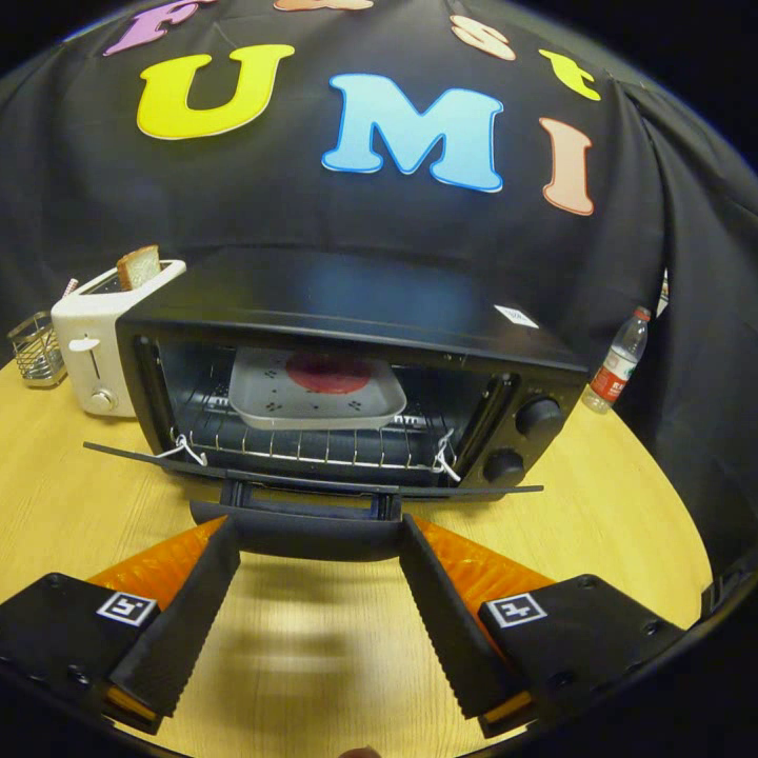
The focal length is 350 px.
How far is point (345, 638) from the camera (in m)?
0.179
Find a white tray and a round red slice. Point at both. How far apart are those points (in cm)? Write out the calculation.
White tray: at (275, 403), depth ≈ 26.3 cm
Round red slice: at (332, 375), depth ≈ 30.3 cm
Offset across the image ≈ 5.2 cm
Depth offset = 30.3 − 26.3 = 4.0 cm
Total distance = √(offset across the image² + depth offset²) = √(5.2² + 4.0²) = 6.6 cm
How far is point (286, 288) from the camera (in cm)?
21.6
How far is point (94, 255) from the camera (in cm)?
54.9
